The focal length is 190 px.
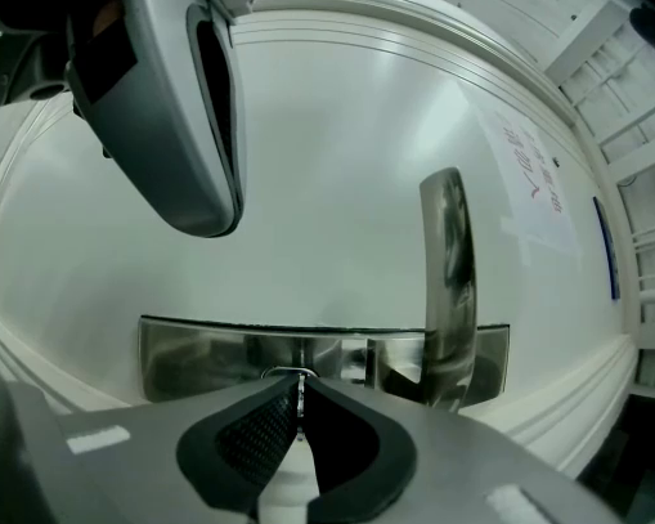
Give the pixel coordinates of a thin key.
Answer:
(300,401)

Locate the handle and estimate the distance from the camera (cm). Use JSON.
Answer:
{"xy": [449, 278], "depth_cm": 8.0}

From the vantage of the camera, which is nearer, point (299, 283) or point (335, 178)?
point (299, 283)

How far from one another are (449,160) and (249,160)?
0.20 metres

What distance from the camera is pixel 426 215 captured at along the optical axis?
96mm

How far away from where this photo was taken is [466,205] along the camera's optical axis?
82 millimetres

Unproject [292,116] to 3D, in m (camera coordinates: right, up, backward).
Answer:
(-0.032, 0.148, -0.172)

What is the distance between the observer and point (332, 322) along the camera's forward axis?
0.13 meters

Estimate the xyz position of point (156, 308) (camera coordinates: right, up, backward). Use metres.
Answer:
(-0.134, -0.034, -0.116)

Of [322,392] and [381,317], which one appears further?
[381,317]

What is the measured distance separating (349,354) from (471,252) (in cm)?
9.0

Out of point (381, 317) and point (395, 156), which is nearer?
point (381, 317)

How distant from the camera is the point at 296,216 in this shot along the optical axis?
5.82 inches

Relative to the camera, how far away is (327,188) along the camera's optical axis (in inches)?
6.17

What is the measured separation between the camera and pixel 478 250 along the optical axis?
162 mm

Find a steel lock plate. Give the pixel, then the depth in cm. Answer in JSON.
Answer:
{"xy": [196, 348], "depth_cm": 10.6}

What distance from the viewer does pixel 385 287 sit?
143 millimetres

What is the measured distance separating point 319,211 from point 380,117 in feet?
0.45

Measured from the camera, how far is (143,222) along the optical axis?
0.428 feet

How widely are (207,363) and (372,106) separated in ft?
0.95
